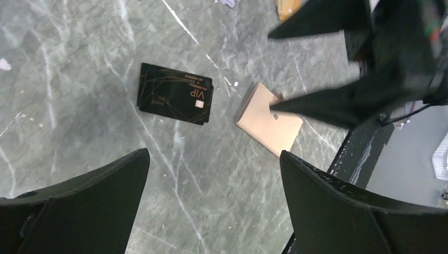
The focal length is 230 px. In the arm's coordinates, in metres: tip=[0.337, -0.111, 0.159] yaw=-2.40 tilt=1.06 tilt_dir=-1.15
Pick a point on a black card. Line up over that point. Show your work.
Black card: pixel (175, 95)
Going straight down, the gripper lands at: (158, 151)
Error right in the picture ≈ 0.017 m
Error up in the picture ≈ 0.070 m
Picture right, in the arm's axes = (cos(yaw), sin(yaw)) = (cos(-2.40), sin(-2.40)) = (-0.737, -0.675)
Picture up, in the arm's axes = (-sin(yaw), cos(yaw)) = (0.675, -0.737)
Move = error right * picture right + error up * picture up = 0.017 * (-0.737, -0.675) + 0.070 * (0.675, -0.737) = (0.035, -0.063) m
Goal = tip + move = (0.337, -0.111) + (0.035, -0.063) = (0.372, -0.174) m
Length of the move = sqrt(0.035^2 + (-0.063)^2) = 0.072 m
Lined up to begin with (within 0.02 m)? 0.072 >= 0.02, so no
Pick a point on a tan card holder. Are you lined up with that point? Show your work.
Tan card holder: pixel (272, 127)
Going straight down, the gripper lands at: (158, 151)
Error right in the picture ≈ 0.172 m
Error up in the picture ≈ 0.037 m
Picture right, in the arm's axes = (cos(yaw), sin(yaw)) = (cos(-2.40), sin(-2.40)) = (-0.737, -0.675)
Picture up, in the arm's axes = (-sin(yaw), cos(yaw)) = (0.675, -0.737)
Move = error right * picture right + error up * picture up = 0.172 * (-0.737, -0.675) + 0.037 * (0.675, -0.737) = (-0.102, -0.143) m
Goal = tip + move = (0.337, -0.111) + (-0.102, -0.143) = (0.235, -0.254) m
Length of the move = sqrt((-0.102)^2 + (-0.143)^2) = 0.176 m
Lined up (within 0.02 m)? 0.176 >= 0.02, so no
